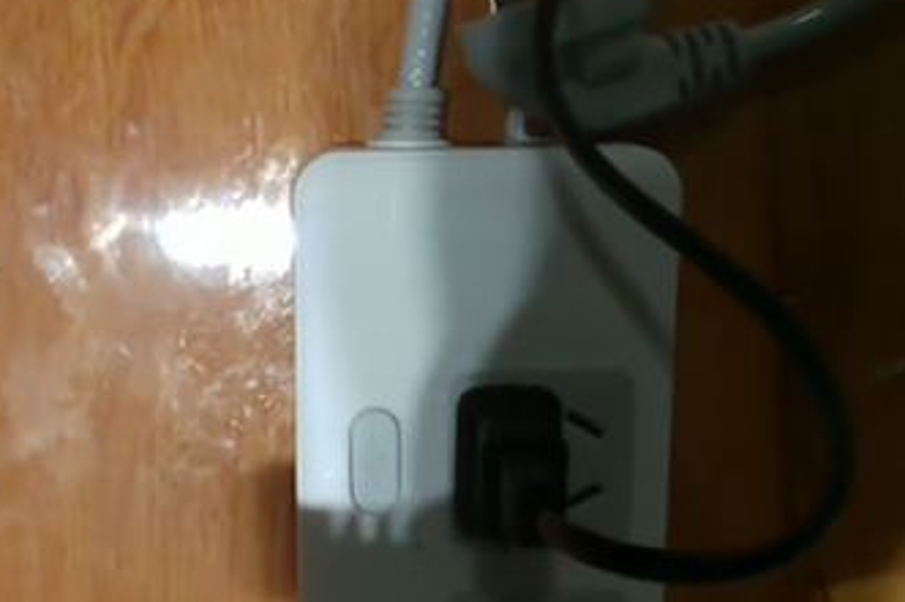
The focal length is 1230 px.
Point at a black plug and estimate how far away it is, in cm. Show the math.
Pixel: (511, 448)
Opposite edges: (512, 385), (512, 546)
Apparent size = 546 − 385 = 161 px
Real size ≈ 2.9 cm
Depth = focal length × real size / apparent size = 1230 × 2.9 / 161 = 22.2 cm
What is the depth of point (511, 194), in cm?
21.8
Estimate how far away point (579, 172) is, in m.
0.218
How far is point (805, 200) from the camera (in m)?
0.249
